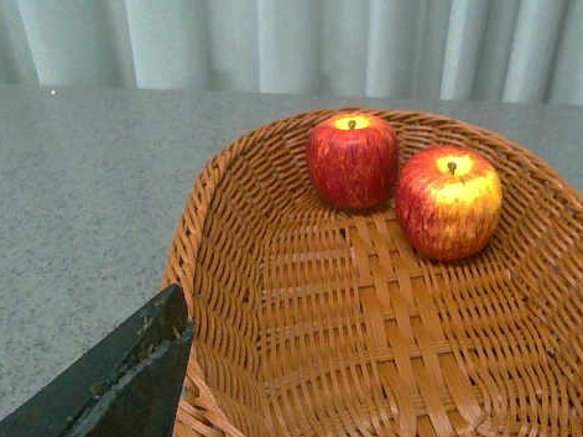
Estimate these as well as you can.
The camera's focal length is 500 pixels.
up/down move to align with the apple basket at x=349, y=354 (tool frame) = down by 14 cm
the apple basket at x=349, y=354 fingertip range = 17 cm
